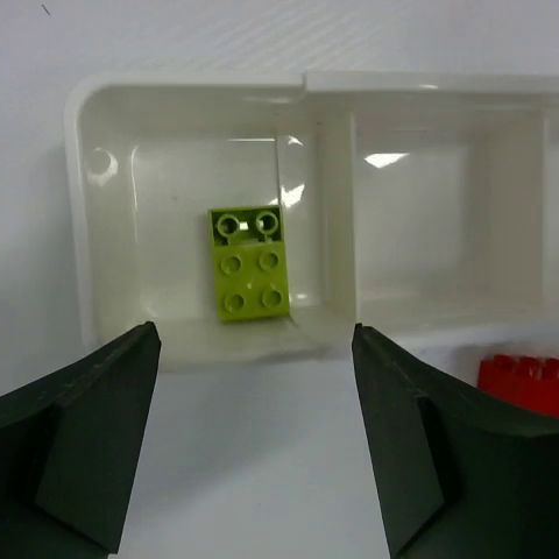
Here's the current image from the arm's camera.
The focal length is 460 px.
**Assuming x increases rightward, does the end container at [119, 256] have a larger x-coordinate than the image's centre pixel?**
no

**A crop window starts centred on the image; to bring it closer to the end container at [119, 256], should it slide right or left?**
left

